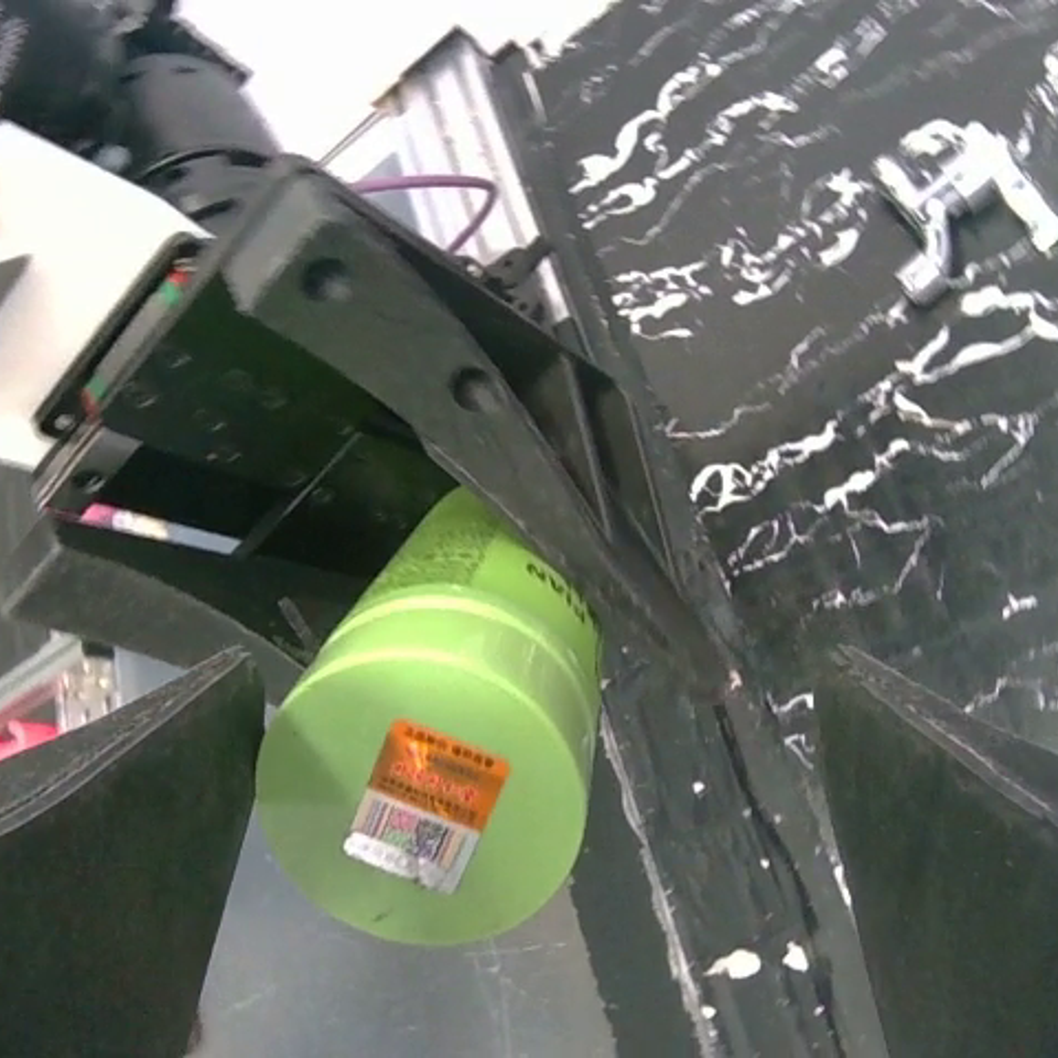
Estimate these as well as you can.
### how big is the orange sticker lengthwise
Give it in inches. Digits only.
0.7

